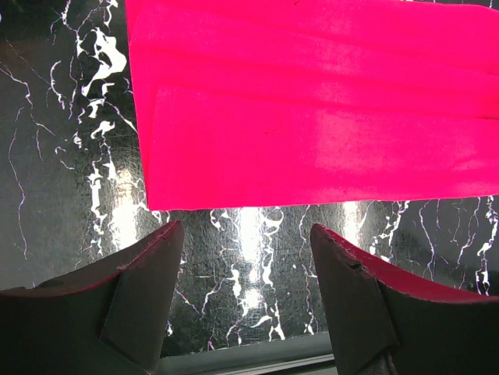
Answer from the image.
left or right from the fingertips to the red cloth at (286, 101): right
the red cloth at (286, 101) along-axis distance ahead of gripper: 0.177 meters
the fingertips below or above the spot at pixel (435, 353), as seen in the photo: above
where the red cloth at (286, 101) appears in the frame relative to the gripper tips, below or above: above
